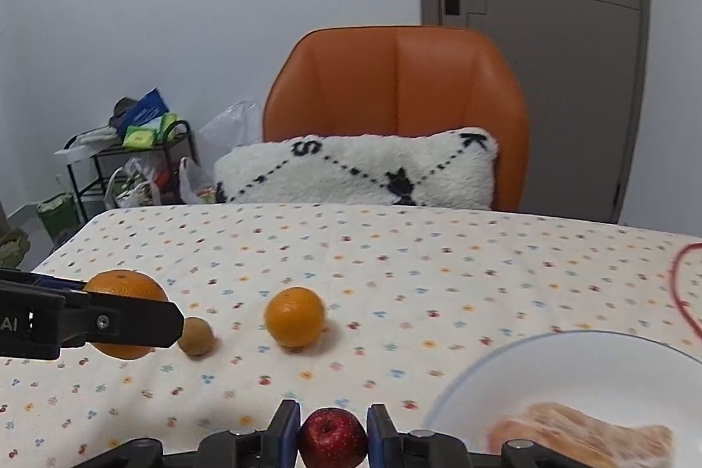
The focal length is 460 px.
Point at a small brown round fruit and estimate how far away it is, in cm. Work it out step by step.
Location: (196, 336)
Edges: (192, 358), (204, 320)
Apparent span = √((204 − 192)² + (358 − 320)²) = 40 px
Physical span ≈ 2.6 cm
Distance from the camera = focal length × physical span / apparent span = 460 × 2.6 / 40 = 29.9 cm
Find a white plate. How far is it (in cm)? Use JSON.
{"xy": [538, 353], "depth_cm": 22.9}
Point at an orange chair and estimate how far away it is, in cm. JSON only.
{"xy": [398, 89], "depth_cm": 80.0}
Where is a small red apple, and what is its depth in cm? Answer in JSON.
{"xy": [332, 441], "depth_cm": 11.7}
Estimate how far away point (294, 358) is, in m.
0.289
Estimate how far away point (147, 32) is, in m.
1.644
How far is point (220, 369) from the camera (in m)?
0.285
